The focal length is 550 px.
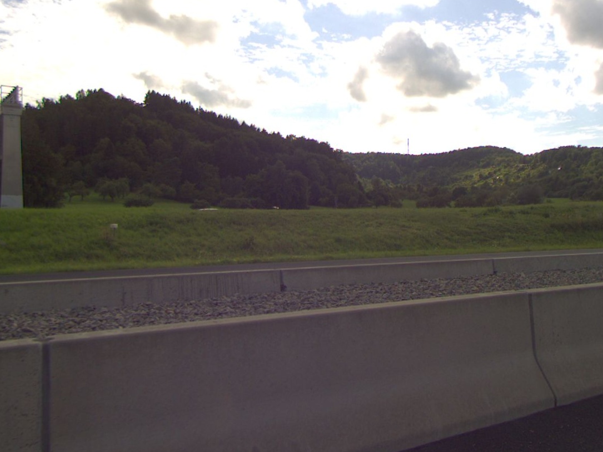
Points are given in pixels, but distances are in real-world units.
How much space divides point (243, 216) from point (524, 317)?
2537 cm

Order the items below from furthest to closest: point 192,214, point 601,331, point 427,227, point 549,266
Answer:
point 427,227, point 192,214, point 549,266, point 601,331

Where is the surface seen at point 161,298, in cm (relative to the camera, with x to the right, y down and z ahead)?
(-128, 64, 503)

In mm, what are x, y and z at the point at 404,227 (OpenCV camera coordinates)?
(5743, 98, 30704)

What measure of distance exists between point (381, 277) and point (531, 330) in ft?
8.59

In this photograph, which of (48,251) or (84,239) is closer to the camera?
(48,251)

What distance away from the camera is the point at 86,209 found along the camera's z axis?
26.4 metres

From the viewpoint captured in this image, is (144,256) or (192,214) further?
(192,214)

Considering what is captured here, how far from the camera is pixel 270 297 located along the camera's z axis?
5.08 m

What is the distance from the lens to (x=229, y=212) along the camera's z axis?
97.4 feet

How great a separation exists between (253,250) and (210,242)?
5.96 ft

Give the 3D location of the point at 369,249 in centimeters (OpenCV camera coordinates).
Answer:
(294, 96, 2390)

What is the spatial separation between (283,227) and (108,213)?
8579 mm

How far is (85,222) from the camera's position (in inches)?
934

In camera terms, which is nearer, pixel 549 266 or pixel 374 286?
pixel 374 286

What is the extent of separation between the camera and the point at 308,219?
31185 millimetres

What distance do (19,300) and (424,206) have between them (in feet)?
131

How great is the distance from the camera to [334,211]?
34.6m

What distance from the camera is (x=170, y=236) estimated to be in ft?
75.5

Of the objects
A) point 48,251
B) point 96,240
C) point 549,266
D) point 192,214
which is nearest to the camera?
point 549,266

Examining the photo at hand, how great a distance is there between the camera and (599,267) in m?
8.03

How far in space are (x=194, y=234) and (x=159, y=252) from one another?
312 centimetres

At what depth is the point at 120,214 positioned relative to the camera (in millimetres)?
26322
